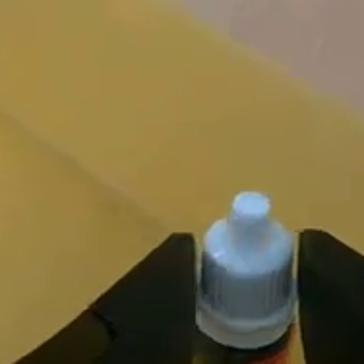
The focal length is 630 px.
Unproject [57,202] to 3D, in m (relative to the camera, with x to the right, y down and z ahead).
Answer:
(-0.032, 0.005, 0.160)

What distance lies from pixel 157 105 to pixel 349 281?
10.4cm

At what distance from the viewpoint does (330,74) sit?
191 mm

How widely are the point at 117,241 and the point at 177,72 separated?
5.8 centimetres

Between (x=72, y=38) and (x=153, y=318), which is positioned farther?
(x=72, y=38)

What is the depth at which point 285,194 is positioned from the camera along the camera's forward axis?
168 mm

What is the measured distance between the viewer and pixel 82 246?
6.10 inches

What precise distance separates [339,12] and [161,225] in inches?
3.85

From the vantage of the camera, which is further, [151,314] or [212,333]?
[212,333]

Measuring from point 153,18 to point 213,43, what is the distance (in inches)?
0.83

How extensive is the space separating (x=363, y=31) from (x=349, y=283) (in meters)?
0.14

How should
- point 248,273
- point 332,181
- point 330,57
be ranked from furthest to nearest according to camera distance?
1. point 330,57
2. point 332,181
3. point 248,273

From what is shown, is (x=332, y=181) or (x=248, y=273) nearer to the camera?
(x=248, y=273)

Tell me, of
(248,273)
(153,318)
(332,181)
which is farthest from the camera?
(332,181)

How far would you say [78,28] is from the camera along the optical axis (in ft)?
0.63

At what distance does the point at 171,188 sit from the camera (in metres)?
0.17

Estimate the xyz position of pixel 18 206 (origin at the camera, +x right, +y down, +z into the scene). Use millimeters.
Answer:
(-42, 6, 159)

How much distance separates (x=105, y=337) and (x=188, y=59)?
0.436 feet

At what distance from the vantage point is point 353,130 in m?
0.18

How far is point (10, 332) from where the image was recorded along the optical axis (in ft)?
0.47

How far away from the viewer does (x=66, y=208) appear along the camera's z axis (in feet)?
0.52

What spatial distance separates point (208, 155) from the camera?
0.566 feet

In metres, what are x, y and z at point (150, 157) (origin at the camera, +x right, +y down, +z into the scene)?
(-0.009, -0.007, 0.170)
